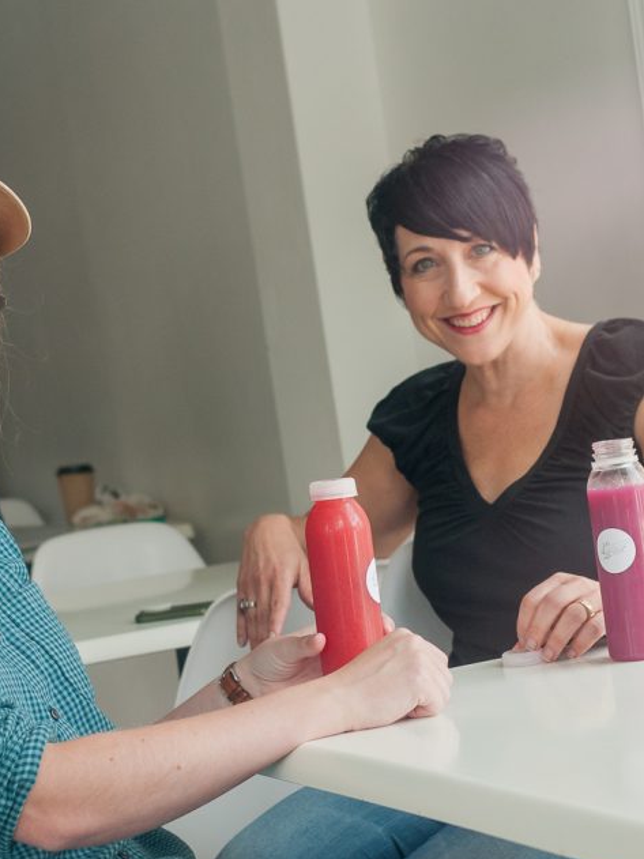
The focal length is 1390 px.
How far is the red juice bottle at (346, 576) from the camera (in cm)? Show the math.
Opposite edges: (323, 480), (350, 662)
Real size: about 17.8 cm
Size in pixels = sqrt((350 - 323)^2 + (662 - 480)^2) = 184 px
Depth = focal length * real size / size in pixels = 1390 * 17.8 / 184 = 134.5 cm
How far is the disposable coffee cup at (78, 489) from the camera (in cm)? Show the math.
Opposite edges: (71, 464), (71, 523)
Real size: about 21.6 cm
Size in pixels = 523 - 464 = 59 px
Depth = focal length * real size / size in pixels = 1390 * 21.6 / 59 = 508.9 cm
